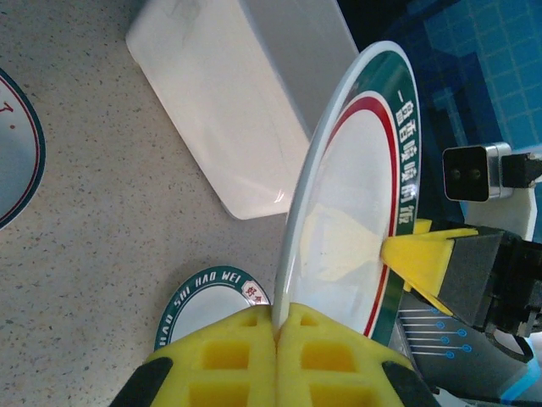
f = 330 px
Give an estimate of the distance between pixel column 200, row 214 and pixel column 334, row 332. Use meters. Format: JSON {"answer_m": 0.36}
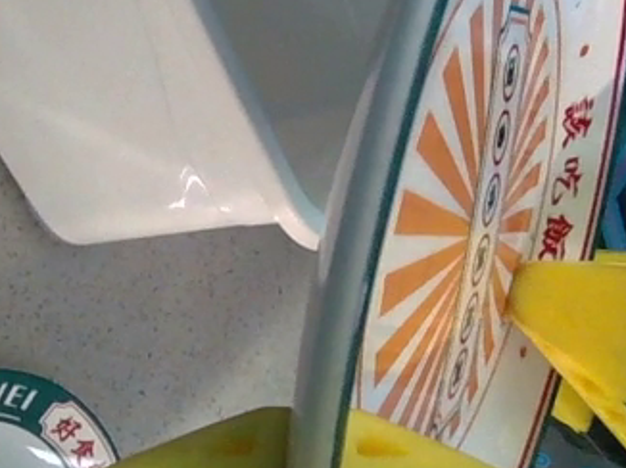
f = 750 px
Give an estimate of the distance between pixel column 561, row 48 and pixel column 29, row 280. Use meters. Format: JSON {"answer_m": 0.31}
